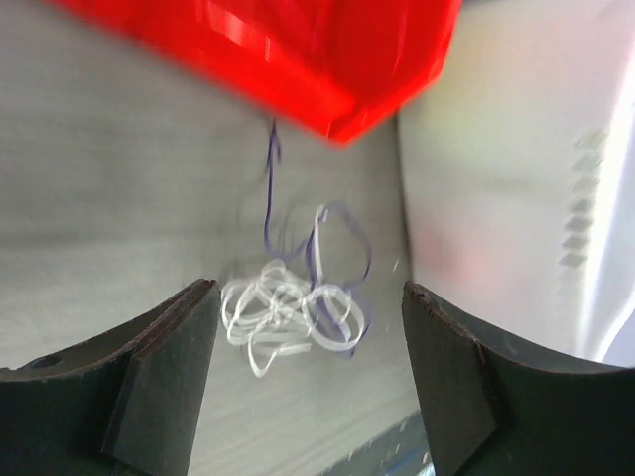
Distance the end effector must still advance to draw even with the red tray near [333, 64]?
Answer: The red tray near [333, 64] is 13.8 centimetres ahead.
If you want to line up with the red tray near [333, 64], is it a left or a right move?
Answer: Right!
